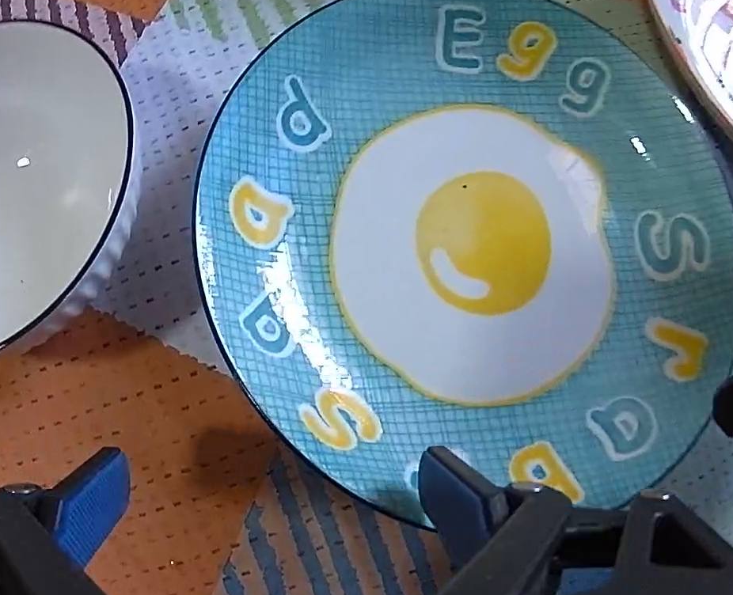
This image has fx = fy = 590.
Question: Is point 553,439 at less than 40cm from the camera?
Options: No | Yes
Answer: Yes

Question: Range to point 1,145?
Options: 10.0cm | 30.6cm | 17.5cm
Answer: 17.5cm

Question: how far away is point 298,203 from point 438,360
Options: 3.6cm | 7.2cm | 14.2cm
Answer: 7.2cm

